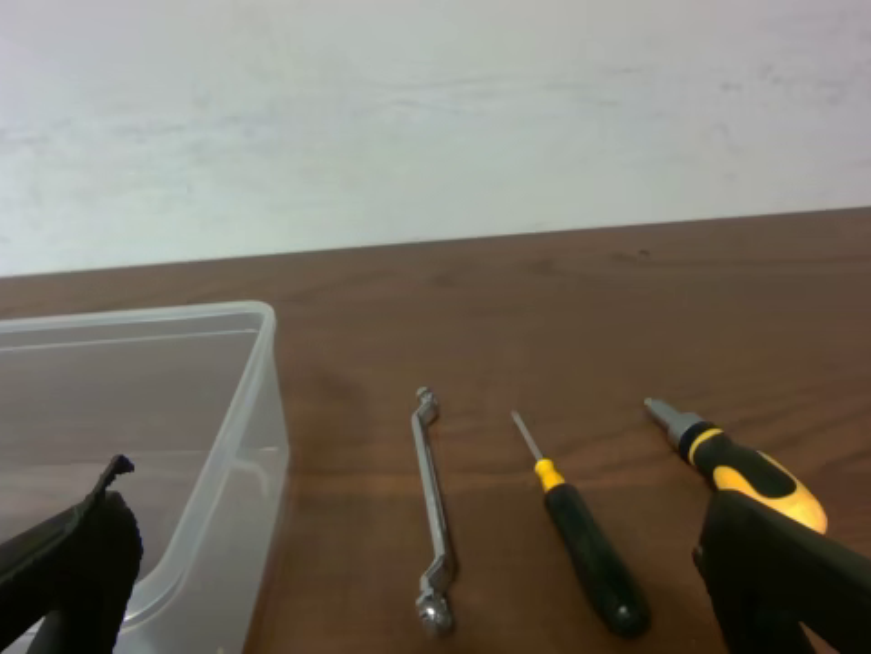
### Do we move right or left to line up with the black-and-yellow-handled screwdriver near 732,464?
Right.

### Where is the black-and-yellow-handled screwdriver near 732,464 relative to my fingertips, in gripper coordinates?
15.5 cm to the right, 11.0 cm down, 16.2 cm forward.

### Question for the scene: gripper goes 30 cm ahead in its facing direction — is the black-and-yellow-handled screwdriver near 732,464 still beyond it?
No.

